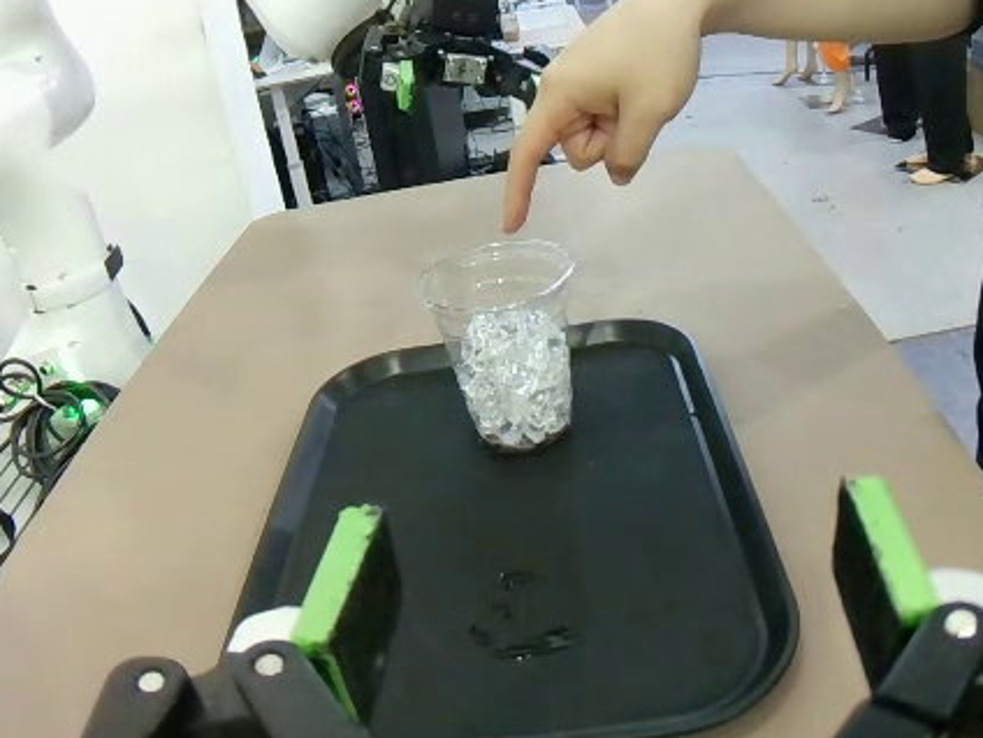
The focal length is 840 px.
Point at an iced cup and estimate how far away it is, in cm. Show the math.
Pixel: (520, 346)
Endpoints: (497, 244), (497, 446)
Apparent size = 446 - 244 = 202 px
Real size ≈ 11.4 cm
Depth = focal length · real size / apparent size = 840 · 11.4 / 202 = 47.4 cm
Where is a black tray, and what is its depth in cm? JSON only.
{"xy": [599, 592], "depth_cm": 35.8}
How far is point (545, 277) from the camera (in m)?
0.48
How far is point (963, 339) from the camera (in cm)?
217.6
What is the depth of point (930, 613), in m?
0.09
